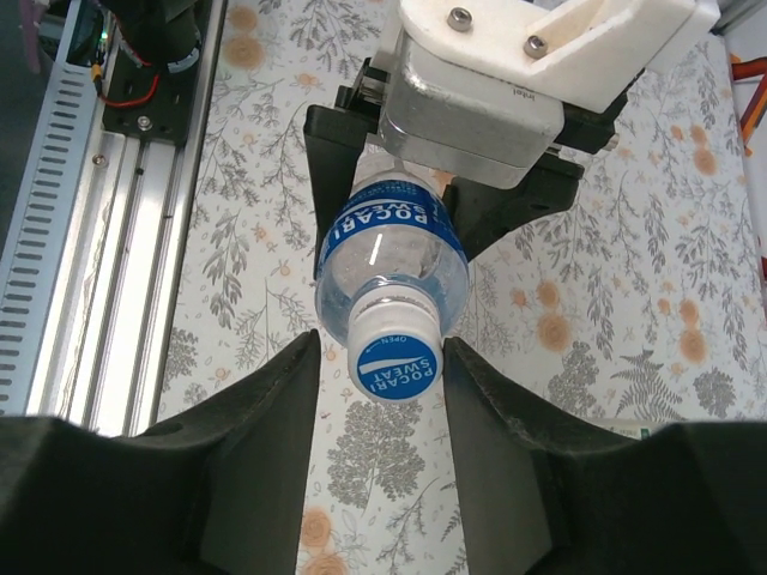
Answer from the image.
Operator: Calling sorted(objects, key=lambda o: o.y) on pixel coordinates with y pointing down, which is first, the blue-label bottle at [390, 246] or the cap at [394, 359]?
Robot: the blue-label bottle
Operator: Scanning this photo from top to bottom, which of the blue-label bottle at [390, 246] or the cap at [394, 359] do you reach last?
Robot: the cap
